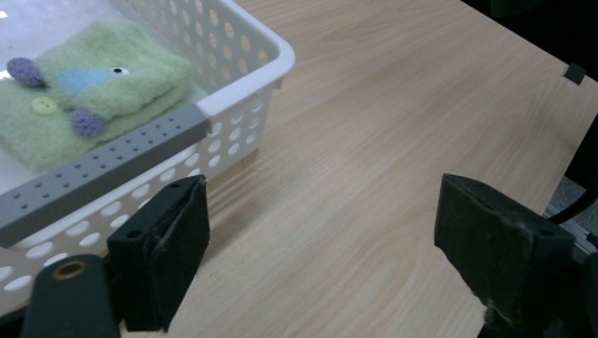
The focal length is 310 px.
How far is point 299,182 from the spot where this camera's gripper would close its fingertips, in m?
0.102

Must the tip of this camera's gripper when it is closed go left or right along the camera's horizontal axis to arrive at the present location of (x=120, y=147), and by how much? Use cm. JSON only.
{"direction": "left", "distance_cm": 7.3}

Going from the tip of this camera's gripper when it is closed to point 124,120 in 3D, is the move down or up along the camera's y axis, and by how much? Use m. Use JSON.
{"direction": "up", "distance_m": 0.036}

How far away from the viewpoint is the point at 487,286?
0.236ft

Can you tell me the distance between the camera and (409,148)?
25.8 cm

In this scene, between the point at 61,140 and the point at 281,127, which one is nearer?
the point at 61,140

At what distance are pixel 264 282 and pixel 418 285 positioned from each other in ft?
0.316

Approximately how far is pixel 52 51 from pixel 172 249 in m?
0.175

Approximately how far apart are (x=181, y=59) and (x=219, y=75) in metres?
0.028

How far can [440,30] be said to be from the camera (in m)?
0.388

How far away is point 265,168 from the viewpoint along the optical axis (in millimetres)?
215

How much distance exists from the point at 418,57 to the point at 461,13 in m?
0.164

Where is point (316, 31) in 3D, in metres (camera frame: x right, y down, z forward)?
(0.019, -0.147, 0.327)

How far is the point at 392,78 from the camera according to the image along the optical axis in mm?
309

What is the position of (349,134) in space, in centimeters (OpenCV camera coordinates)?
(4.1, -2.9, 25.2)

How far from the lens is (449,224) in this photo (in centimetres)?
8.6

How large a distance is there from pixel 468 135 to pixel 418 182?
0.090 metres

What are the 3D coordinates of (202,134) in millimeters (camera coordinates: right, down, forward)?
(-41, -15, 131)

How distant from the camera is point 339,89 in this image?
28.1cm

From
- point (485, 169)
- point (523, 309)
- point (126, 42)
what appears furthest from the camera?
point (485, 169)

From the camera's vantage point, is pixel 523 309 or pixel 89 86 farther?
pixel 89 86

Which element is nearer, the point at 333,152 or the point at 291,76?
the point at 333,152

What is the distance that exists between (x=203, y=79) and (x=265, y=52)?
0.278ft

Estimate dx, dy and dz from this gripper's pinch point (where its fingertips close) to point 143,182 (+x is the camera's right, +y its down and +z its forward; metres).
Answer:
(-0.081, -0.001, 0.027)

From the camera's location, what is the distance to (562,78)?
38.5 cm

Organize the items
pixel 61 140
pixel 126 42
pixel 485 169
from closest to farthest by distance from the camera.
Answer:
pixel 61 140 → pixel 126 42 → pixel 485 169

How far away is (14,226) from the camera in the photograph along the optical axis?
91 millimetres
